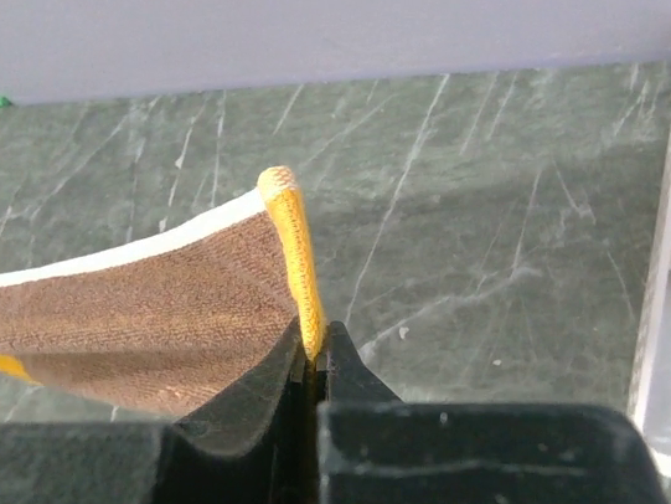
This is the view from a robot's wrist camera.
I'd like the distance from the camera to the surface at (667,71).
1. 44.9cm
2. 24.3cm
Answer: 1.
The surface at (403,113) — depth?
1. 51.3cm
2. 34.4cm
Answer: 1.
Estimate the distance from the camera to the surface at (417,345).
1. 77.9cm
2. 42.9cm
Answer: 2.
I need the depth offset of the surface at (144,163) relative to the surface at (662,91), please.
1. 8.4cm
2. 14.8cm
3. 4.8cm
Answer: 2.
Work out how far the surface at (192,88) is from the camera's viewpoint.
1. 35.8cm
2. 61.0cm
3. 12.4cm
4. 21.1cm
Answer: 2.
